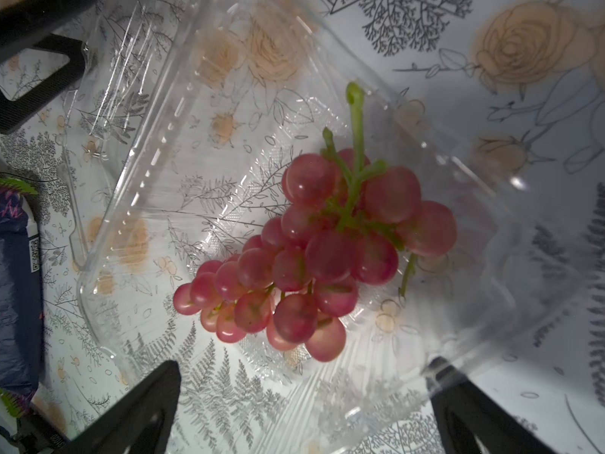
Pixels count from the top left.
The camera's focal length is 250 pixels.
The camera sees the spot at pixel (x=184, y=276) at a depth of 183 mm.
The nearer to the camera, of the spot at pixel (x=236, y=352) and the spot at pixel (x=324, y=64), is the spot at pixel (x=324, y=64).
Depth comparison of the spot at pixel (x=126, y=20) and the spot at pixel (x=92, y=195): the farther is the spot at pixel (x=92, y=195).
